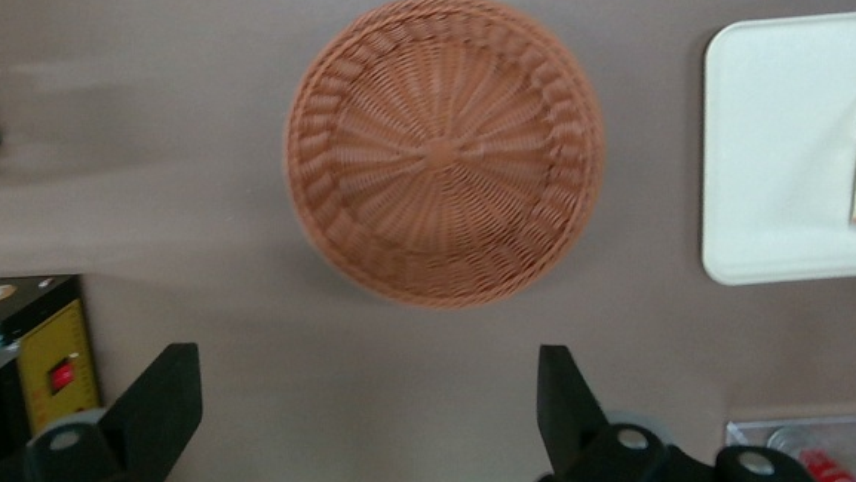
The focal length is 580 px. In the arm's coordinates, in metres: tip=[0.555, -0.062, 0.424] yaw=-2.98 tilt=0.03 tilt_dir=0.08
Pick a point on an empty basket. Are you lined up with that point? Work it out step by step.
Empty basket: pixel (442, 168)
Going straight down, the gripper lands at: (414, 154)
Error right in the picture ≈ 0.028 m
Error up in the picture ≈ -0.014 m
Picture right, in the arm's axes = (cos(yaw), sin(yaw)) = (cos(-2.98), sin(-2.98)) = (-0.987, -0.161)
Picture up, in the arm's axes = (-sin(yaw), cos(yaw)) = (0.161, -0.987)
Move = error right × picture right + error up × picture up = 0.028 × (-0.987, -0.161) + (-0.014) × (0.161, -0.987) = (-0.030, 0.009) m
Goal = tip + move = (0.555, -0.062) + (-0.030, 0.009) = (0.525, -0.053) m
Distance to move = √((-0.030)² + 0.009²) = 0.031 m
Lined up (within 0.02 m)? 0.031 ≥ 0.02, so no
